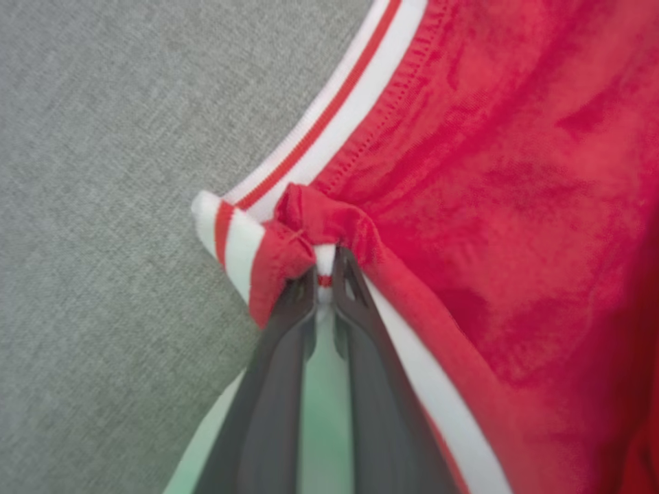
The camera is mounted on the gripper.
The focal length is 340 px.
| depth to the spot at pixel [187, 247] (m) | 0.099 |
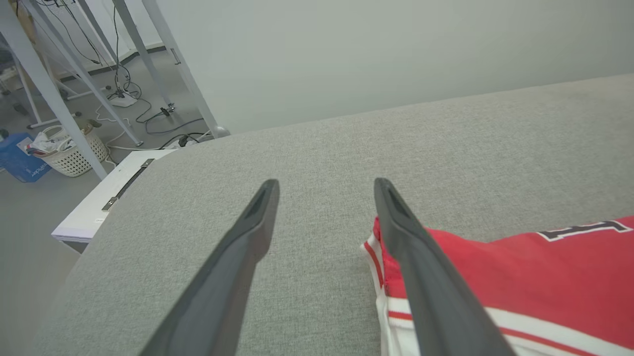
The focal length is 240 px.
| depth to the spot at pixel [317, 215] (m) | 0.249 |
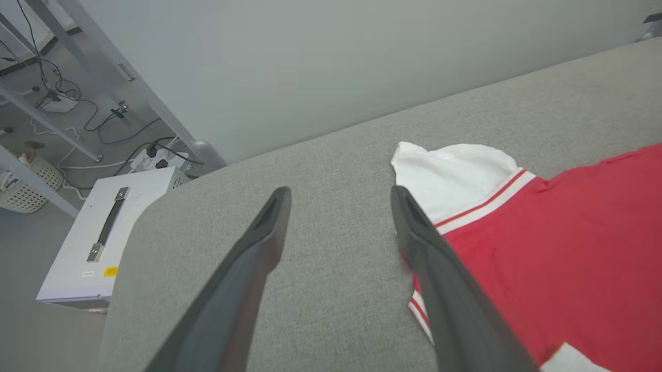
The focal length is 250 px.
| depth to the spot at pixel [351, 327] (m) | 0.225 |
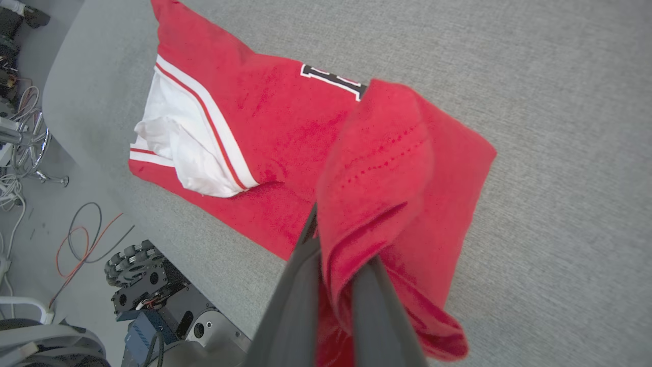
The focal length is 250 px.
| depth to the spot at pixel [189, 187] (m) | 0.208 |
